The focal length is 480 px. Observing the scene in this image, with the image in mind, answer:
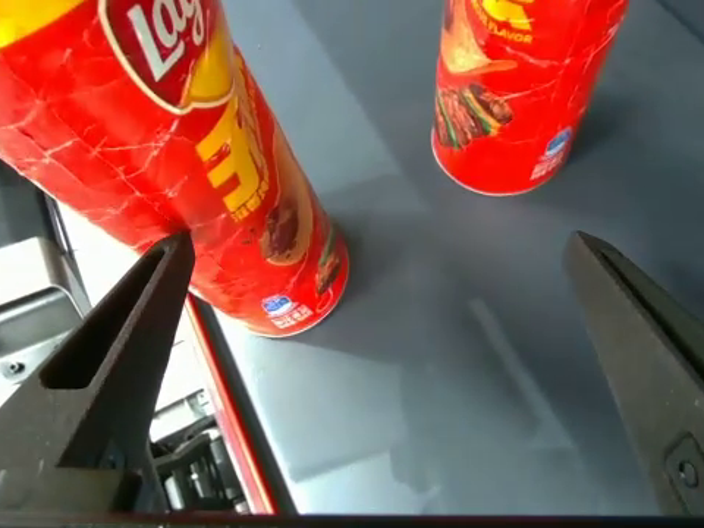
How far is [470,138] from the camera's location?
0.664 ft

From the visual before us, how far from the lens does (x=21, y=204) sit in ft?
1.324

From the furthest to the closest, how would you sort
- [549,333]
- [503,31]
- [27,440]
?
[549,333]
[503,31]
[27,440]

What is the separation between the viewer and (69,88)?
0.078 metres

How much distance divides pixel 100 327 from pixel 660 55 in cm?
29.2

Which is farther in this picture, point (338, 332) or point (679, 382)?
point (338, 332)

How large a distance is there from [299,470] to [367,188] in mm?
140

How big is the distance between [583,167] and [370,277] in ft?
0.389

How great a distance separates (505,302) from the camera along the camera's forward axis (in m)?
0.223

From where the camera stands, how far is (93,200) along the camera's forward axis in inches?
4.13

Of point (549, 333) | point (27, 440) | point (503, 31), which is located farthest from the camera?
point (549, 333)

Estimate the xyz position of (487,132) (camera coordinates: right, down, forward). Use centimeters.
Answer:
(5.4, -5.3, 19.3)

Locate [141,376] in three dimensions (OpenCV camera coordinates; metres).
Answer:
(-0.040, 0.021, 0.090)

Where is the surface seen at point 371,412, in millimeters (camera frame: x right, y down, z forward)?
(9, 67, 215)

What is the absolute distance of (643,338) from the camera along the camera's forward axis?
0.091 meters

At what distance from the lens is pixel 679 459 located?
0.082 metres

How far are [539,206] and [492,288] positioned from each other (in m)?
0.048

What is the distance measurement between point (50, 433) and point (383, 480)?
164mm

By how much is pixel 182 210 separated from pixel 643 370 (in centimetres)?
10.6

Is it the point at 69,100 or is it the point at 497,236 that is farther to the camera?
the point at 497,236

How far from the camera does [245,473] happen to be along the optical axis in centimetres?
20.8

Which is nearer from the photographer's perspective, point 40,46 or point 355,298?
point 40,46

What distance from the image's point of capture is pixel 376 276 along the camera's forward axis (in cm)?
23.4
